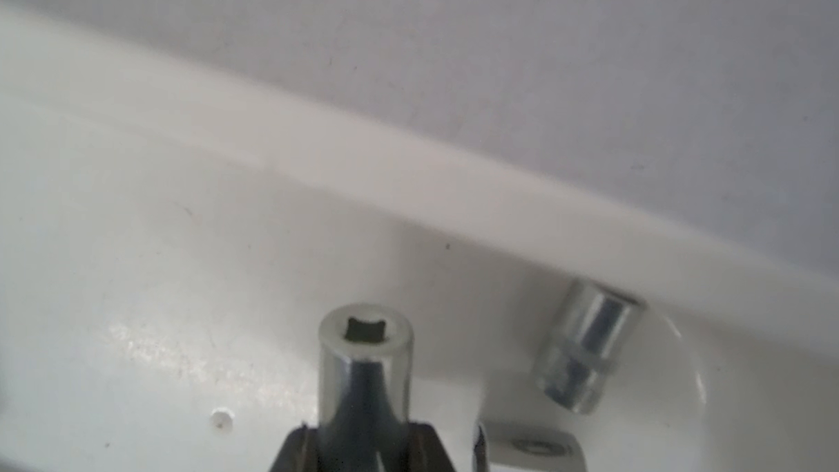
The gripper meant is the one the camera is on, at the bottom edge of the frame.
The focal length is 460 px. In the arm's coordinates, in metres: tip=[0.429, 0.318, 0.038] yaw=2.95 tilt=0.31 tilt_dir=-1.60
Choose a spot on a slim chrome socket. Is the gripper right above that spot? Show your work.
Slim chrome socket: at (366, 368)
Going straight down, the gripper lands at: (367, 452)
Error right in the picture ~ 0.000 m
Error up in the picture ~ 0.025 m
Picture right, in the arm's axes = (cos(yaw), sin(yaw)) = (cos(2.95), sin(2.95)) = (-0.982, 0.190)
Picture up, in the arm's axes = (-sin(yaw), cos(yaw)) = (-0.190, -0.982)
Move = error right * picture right + error up * picture up = 0.000 * (-0.982, 0.190) + 0.025 * (-0.190, -0.982) = (-0.005, -0.025) m
New position = tip + move = (0.429, 0.318) + (-0.005, -0.025) = (0.424, 0.293) m
Length of the move = sqrt((-0.005)**2 + (-0.025)**2) = 0.025 m
Lined up (within 0.02 m)? 0.025 >= 0.02, so no
